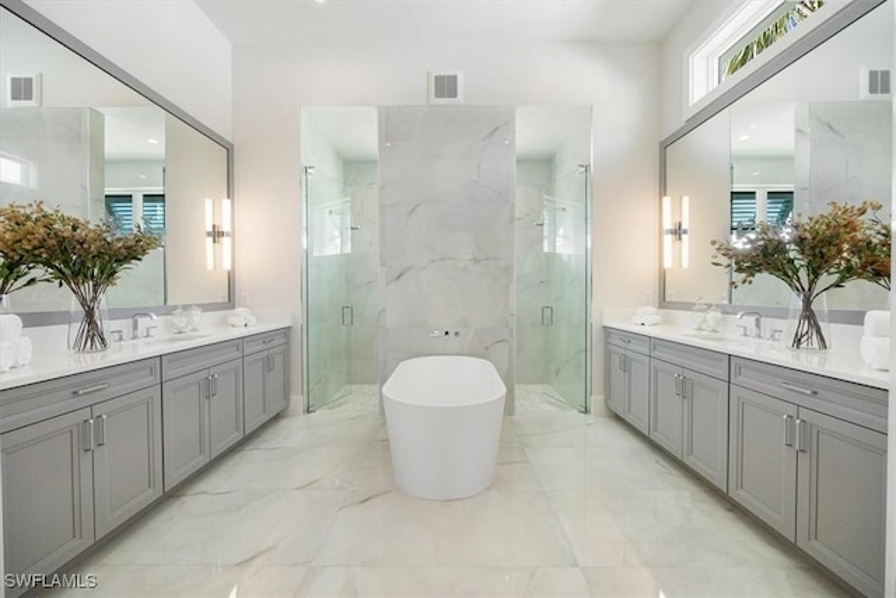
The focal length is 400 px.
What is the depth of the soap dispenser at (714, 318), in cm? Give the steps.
Endpoints: (714, 304), (714, 332)
True span ≈ 20.2 cm
Span in pixels = 332 − 304 = 28 px
Depth = focal length × true span / span in pixels = 400 × 20.2 / 28 = 288.6 cm
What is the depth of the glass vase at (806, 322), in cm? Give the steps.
Endpoints: (808, 295), (808, 351)
True span ≈ 28.9 cm
Span in pixels = 351 − 295 = 56 px
Depth = focal length × true span / span in pixels = 400 × 28.9 / 56 = 206.4 cm
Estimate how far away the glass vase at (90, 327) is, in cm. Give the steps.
Endpoints: (92, 296), (92, 353)
True span ≈ 29.6 cm
Span in pixels = 353 − 296 = 57 px
Depth = focal length × true span / span in pixels = 400 × 29.6 / 57 = 207.7 cm
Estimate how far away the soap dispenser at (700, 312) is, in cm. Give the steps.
Endpoints: (702, 297), (697, 330)
True span ≈ 25.1 cm
Span in pixels = √((702 − 697)² + (330 − 297)²) = 33 px
Depth = focal length × true span / span in pixels = 400 × 25.1 / 33 = 304.2 cm
